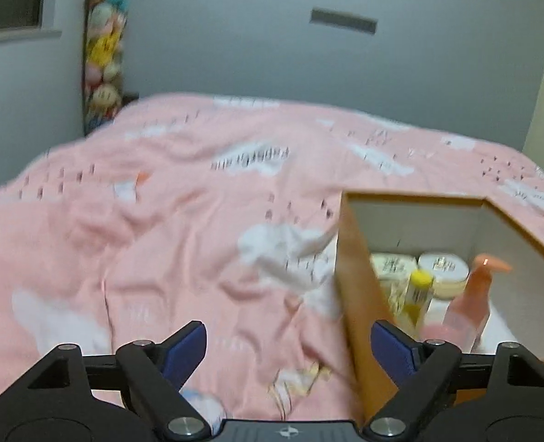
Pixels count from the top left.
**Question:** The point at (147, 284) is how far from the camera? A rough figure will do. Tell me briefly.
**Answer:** 37 centimeters.

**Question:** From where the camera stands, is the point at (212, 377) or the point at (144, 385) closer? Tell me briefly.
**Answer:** It's the point at (144, 385).

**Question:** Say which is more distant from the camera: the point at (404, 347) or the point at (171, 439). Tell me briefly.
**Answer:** Farther: the point at (404, 347)

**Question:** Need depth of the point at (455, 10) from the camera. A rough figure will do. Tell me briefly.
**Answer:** Looks like 176 centimeters.

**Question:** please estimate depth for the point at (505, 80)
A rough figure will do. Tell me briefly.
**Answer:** 196 centimeters or so.

